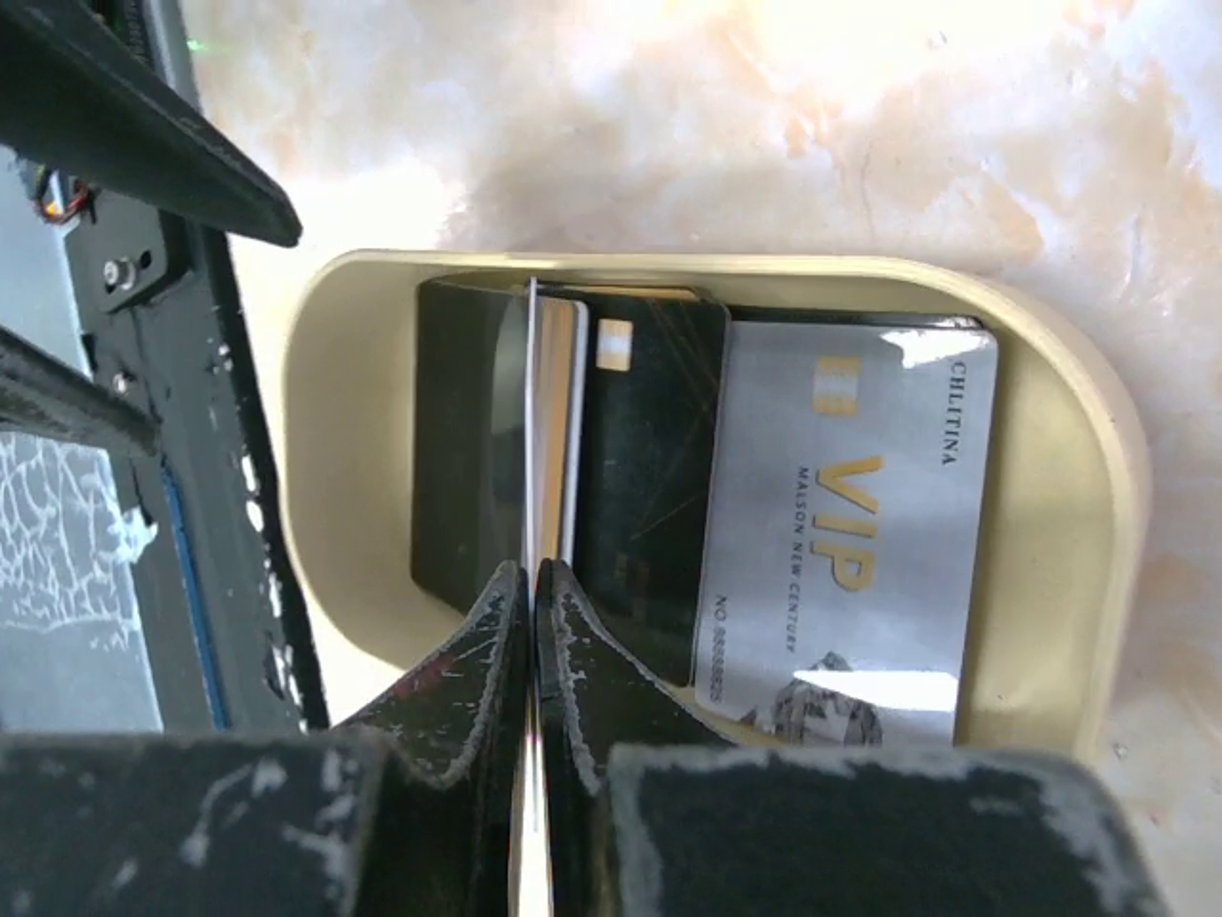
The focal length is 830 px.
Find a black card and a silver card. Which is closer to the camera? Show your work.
Black card: pixel (655, 362), depth ≈ 17.7 cm
Silver card: pixel (852, 434), depth ≈ 15.4 cm
Comparison: 15.4 < 17.7
Closer to the camera: silver card
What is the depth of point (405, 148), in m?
0.24
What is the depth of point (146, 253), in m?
0.33
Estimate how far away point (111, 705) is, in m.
0.42
